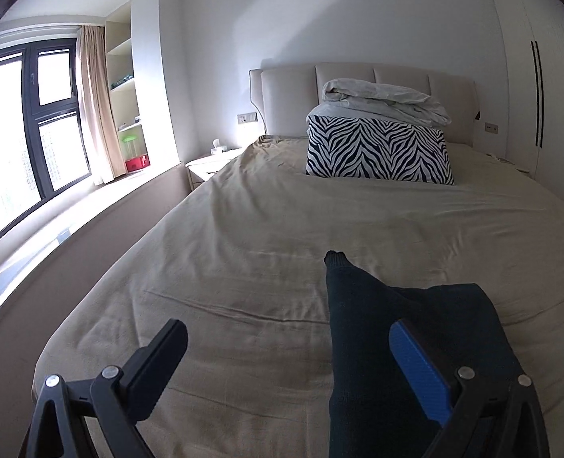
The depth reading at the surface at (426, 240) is 43.7cm.
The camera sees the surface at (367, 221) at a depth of 52.5cm.
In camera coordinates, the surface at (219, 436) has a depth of 17.7cm.
